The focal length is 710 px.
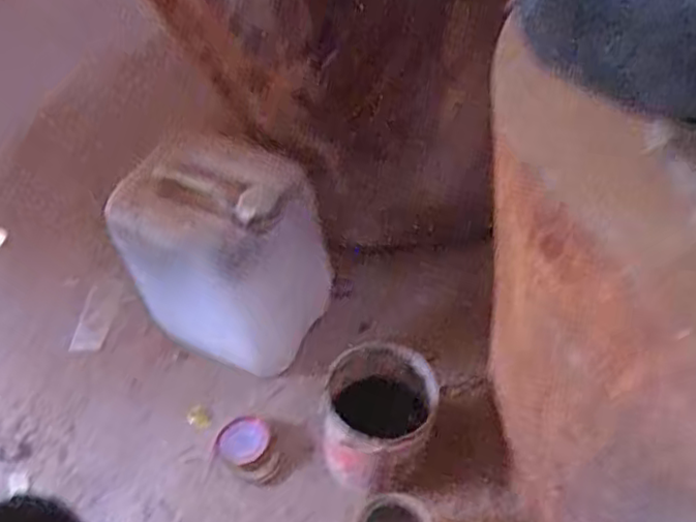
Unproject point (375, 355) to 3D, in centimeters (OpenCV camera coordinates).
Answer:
(4.6, 15.4, 117.6)

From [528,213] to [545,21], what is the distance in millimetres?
206

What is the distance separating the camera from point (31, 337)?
142.0 centimetres

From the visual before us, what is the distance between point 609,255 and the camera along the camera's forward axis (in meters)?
0.567

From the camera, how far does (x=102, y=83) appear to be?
1.813 metres

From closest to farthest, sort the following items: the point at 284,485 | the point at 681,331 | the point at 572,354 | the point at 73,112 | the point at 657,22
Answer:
the point at 681,331 → the point at 657,22 → the point at 572,354 → the point at 284,485 → the point at 73,112

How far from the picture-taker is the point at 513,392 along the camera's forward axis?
0.944 metres

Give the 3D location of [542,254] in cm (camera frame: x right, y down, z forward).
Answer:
(18.9, -0.6, 68.7)

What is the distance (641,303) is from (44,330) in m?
1.202

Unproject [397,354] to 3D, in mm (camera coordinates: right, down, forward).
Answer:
(80, 149, 1143)

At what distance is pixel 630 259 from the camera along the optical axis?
554 mm

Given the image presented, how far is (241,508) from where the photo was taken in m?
1.171

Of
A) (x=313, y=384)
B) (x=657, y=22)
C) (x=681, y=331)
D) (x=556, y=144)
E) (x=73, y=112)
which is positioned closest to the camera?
(x=681, y=331)

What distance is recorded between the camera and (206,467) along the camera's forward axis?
4.026 ft

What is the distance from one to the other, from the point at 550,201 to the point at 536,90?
32.6 cm

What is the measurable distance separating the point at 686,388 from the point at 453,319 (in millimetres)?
755

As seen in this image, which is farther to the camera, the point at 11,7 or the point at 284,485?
the point at 11,7

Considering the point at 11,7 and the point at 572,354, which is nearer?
the point at 572,354

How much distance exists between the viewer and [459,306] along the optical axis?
130.1 cm

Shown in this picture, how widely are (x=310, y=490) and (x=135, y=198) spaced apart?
0.541 metres

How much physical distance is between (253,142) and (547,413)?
2.234ft

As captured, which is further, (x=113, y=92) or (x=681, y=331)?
(x=113, y=92)

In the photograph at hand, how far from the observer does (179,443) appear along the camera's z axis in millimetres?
1256
